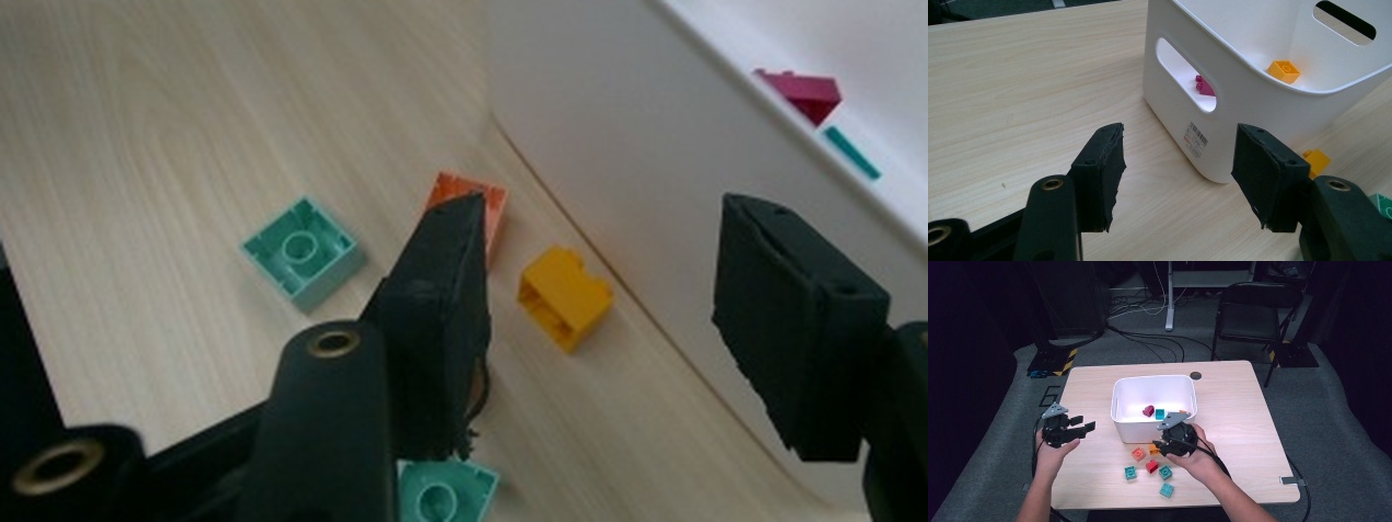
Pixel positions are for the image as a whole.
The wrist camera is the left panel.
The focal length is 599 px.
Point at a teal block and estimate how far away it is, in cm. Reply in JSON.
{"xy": [302, 251], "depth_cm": 23.8}
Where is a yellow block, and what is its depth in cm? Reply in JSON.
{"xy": [566, 297], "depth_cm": 22.1}
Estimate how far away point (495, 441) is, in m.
0.224
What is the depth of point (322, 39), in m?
0.307
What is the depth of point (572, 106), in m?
0.201
